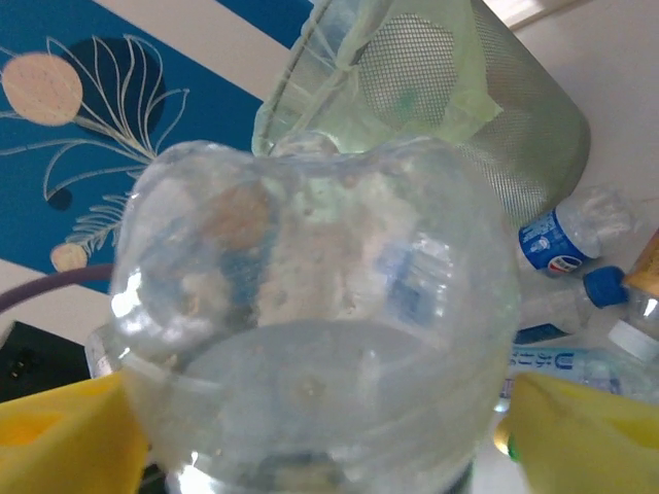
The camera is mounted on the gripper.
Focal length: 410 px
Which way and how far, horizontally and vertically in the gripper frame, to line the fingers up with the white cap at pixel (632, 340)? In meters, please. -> right 0.213m, then down 0.114m
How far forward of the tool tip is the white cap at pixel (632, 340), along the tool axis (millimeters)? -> approximately 156mm
